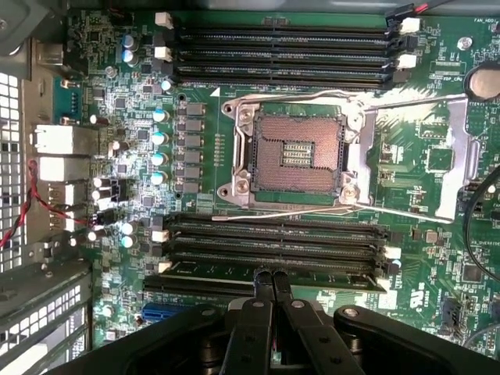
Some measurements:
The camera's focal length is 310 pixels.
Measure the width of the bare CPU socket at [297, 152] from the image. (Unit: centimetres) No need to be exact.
6 centimetres
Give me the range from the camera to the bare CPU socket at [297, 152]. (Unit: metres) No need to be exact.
0.20 metres
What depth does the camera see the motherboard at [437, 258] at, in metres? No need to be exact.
0.20 metres
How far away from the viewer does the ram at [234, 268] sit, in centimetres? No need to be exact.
20 centimetres
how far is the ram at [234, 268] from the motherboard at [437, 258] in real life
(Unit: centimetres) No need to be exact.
13 centimetres
